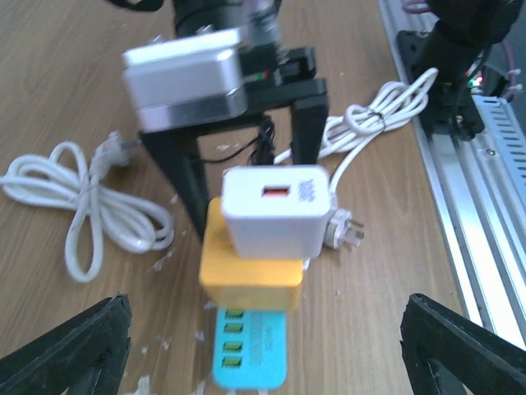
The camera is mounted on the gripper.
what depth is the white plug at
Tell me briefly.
That's 14.5 centimetres.
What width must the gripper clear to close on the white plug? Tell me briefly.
About 5.0 centimetres.
